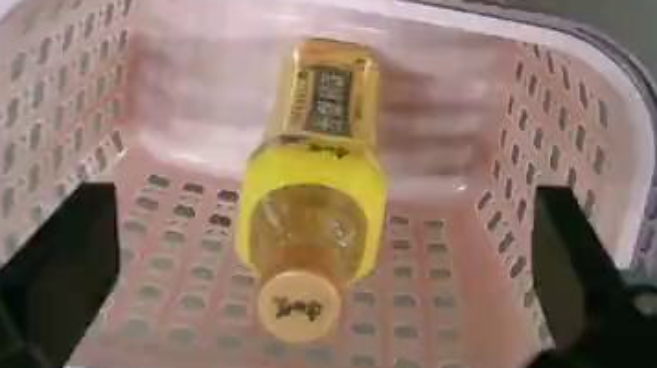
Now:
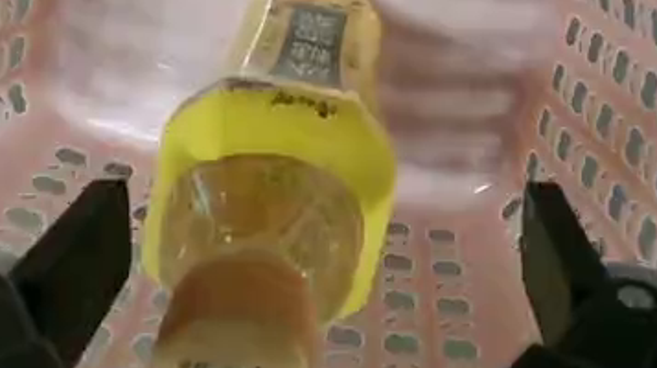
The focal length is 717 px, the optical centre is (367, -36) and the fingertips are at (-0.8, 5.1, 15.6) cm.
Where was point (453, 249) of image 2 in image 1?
[441, 233]
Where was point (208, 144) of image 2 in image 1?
[272, 179]
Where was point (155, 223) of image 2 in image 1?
[243, 228]
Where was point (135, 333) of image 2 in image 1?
[222, 300]
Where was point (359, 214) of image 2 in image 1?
[363, 217]
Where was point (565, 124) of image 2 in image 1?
[516, 138]
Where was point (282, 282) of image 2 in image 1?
[321, 260]
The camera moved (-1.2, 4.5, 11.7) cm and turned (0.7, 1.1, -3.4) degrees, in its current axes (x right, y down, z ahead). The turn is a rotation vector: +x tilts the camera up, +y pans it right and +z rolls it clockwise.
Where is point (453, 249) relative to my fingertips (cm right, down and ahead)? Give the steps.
In image 1: (441, 233)
Lens distortion: small
With the camera's turn undone = (441, 233) rotated by (-0.7, -1.1, 3.4) degrees = (411, 246)
Parallax in x = 411 - 453 = -42 px
Pixels from centre = 411 - 367 = 44 px
Depth = (focal length * move right - pixels from centre * move ahead) / parallax = (717 * (-1.2) - 44 * 11.7) / (-42) = (-860.4 - 514.8) / (-42) = -1375.2 / (-42) = 32.7 cm
Right of the camera = (x - centre x) * depth / focal length = (453 - 367) * 32.7 / 717 = 3.9 cm
Down from the camera = (y - centre y) * depth / focal length = (249 - (-36)) * 32.7 / 717 = 13.0 cm
From the fingertips = (right, down, depth) - fingertips = (3.9, 13.0, 32.7) - (-0.8, 5.1, 15.6) = (4.7, 7.9, 17.1) cm
Would closing now pinch that exact spot? no
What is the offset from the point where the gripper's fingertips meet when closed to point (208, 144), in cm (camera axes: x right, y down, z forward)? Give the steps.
In image 1: (272, 179)
Lens distortion: small
With the camera's turn undone = (272, 179) rotated by (-0.7, -1.1, 3.4) degrees = (245, 183)
Parallax in y = 183 - 144 = 39 px
Pixels from centre = 183 - (-36) = 219 px
Depth = (focal length * move down - pixels from centre * move ahead) / parallax = (717 * 4.5 - 219 * 11.7) / 39 = (3226.5 - 2562.3) / 39 = 664.2 / 39 = 17.0 cm
Right of the camera = (x - centre x) * depth / focal length = (208 - 367) * 17.0 / 717 = -3.8 cm
Down from the camera = (y - centre y) * depth / focal length = (144 - (-36)) * 17.0 / 717 = 4.3 cm
From the fingertips = (right, down, depth) - fingertips = (-3.8, 4.3, 17.0) - (-0.8, 5.1, 15.6) = (-3.0, -0.8, 1.4) cm
Would closing now pinch that exact spot? no
